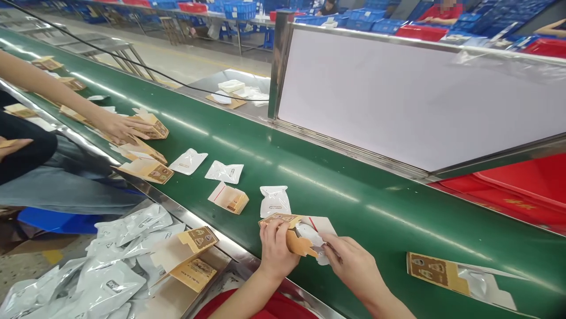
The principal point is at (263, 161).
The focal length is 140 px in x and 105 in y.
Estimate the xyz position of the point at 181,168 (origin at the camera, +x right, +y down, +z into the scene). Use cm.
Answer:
(-34.0, 3.8, 58.2)

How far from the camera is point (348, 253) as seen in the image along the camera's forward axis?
235 mm

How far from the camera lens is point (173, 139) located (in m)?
0.747

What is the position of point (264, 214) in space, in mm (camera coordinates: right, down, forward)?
(4, 233, 467)

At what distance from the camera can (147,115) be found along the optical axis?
0.607m

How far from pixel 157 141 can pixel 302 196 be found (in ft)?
2.607

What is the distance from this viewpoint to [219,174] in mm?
557

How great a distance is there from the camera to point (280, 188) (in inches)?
19.94

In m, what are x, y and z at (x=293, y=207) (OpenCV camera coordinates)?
(0.110, 0.222, 0.516)

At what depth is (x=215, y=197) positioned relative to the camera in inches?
15.39

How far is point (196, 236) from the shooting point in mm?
366

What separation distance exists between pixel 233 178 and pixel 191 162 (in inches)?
8.43

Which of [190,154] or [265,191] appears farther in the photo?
[190,154]

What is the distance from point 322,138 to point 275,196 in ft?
1.492

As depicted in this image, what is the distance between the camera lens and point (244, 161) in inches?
25.74

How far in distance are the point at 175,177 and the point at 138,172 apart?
0.133 meters

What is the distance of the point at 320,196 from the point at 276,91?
0.599 metres

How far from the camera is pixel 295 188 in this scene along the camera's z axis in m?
0.563

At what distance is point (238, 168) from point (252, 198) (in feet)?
0.528
